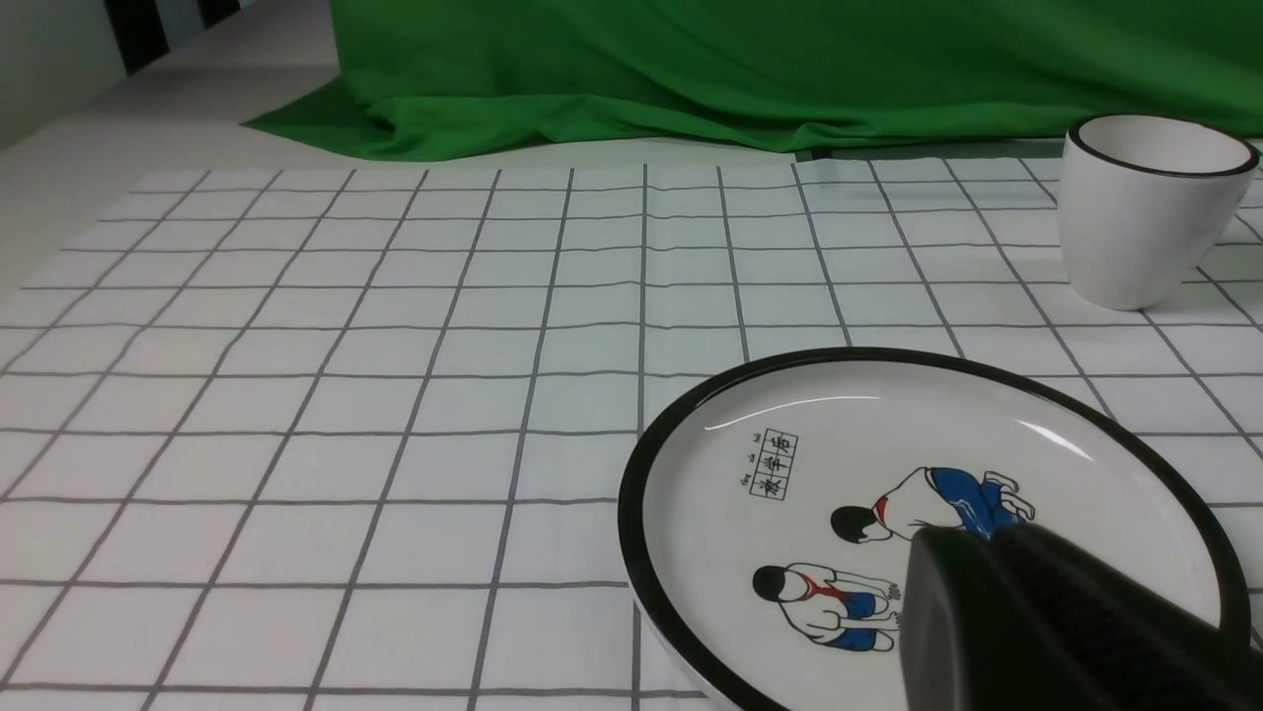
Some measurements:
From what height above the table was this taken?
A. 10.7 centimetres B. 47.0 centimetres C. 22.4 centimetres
C. 22.4 centimetres
